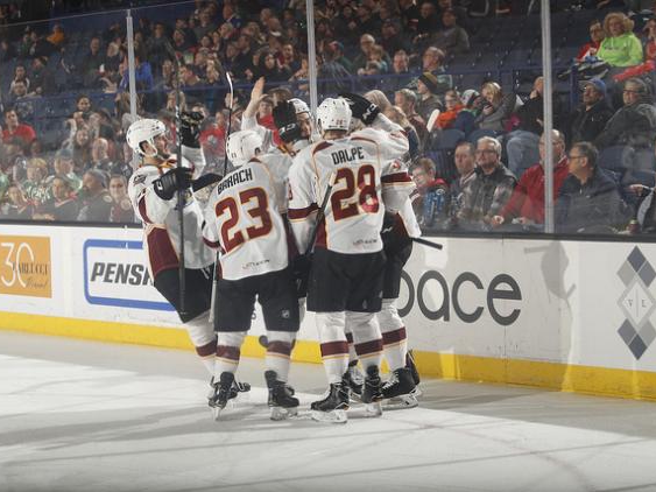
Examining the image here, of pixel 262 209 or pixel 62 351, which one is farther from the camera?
pixel 62 351

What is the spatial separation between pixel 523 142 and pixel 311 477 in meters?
4.69

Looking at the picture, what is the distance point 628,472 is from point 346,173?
2.56 meters

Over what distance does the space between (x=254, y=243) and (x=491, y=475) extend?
2522 mm

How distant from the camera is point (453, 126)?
14.4 metres

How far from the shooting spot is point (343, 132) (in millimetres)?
11362

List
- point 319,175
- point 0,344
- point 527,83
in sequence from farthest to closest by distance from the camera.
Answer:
point 0,344 > point 527,83 > point 319,175

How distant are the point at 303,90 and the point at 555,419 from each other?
461cm

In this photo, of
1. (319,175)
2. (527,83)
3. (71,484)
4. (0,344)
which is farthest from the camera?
(0,344)

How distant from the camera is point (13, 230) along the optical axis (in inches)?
706

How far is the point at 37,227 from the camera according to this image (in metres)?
17.6

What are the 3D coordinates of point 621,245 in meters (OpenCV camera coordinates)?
(1.50, 0.00, 11.94)

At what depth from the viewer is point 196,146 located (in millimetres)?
12420

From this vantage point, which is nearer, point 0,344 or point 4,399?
point 4,399

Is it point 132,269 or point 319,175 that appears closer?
point 319,175

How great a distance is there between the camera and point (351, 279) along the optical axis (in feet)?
37.3

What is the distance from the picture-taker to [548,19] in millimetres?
13005

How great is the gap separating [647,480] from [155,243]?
4.18m

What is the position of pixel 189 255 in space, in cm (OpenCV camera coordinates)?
(-74, 5, 1246)

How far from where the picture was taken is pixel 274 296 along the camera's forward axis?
11.5 m

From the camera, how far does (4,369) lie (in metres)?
14.8

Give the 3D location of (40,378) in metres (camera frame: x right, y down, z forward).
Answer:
(-1.73, 0.80, 14.11)

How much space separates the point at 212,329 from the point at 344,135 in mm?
1669
